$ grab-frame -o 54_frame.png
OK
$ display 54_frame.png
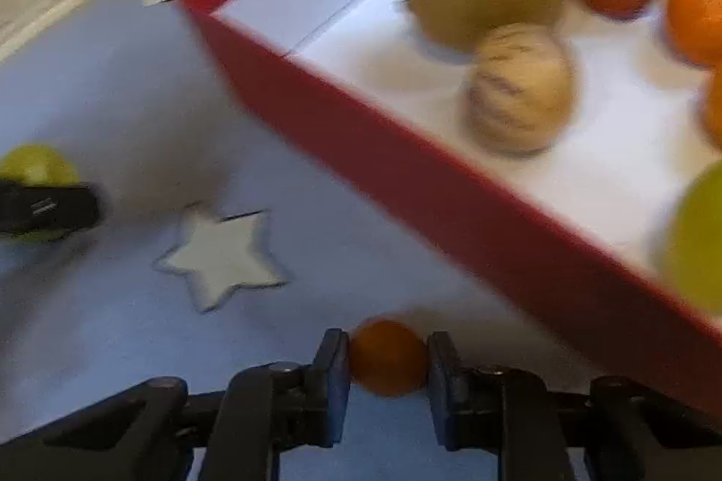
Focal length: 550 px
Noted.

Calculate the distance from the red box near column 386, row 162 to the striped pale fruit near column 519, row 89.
0.051 meters

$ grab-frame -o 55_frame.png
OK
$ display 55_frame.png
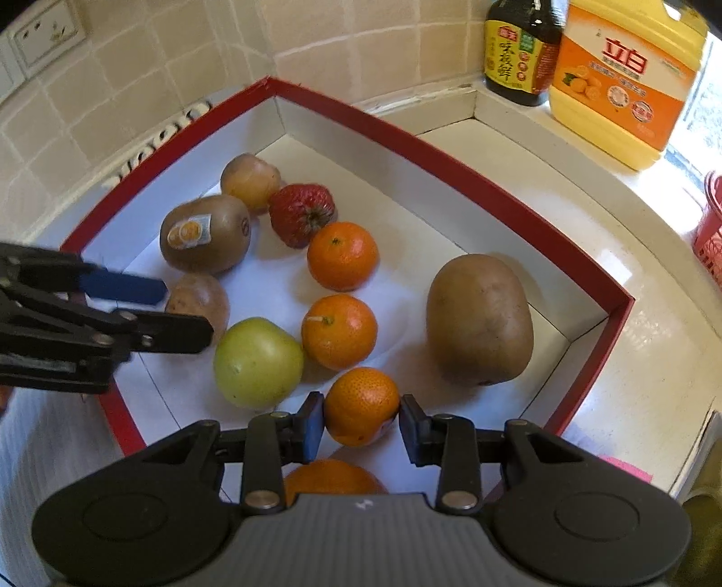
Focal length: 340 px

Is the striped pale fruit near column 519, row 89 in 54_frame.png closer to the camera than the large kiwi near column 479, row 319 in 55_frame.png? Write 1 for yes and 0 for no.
0

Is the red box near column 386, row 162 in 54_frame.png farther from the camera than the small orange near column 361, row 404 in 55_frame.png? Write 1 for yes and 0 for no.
1

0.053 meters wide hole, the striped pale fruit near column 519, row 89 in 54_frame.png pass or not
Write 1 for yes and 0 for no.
1

